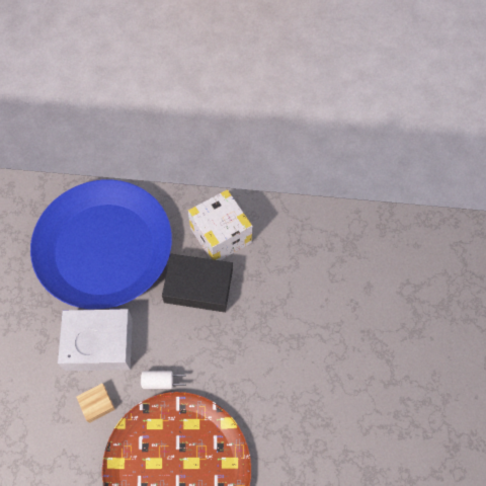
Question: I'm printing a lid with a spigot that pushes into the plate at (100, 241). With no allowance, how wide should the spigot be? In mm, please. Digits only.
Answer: 215

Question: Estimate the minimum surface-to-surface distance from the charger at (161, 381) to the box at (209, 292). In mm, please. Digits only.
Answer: 103

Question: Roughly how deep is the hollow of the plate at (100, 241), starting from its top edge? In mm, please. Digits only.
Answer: 25

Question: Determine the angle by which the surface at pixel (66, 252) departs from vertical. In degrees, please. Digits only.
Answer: 90

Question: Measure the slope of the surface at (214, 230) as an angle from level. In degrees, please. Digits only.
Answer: 0

